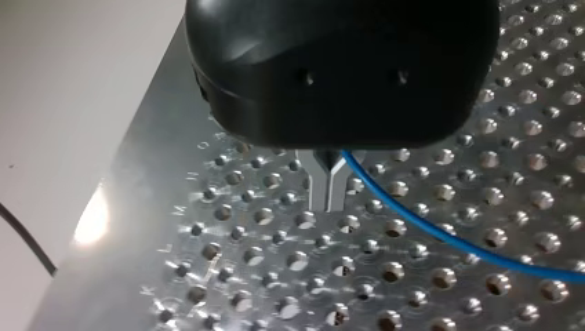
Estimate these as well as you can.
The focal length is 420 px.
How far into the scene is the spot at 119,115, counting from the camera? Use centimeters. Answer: 25.6
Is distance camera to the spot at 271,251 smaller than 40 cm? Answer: yep
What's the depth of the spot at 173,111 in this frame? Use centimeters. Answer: 24.4
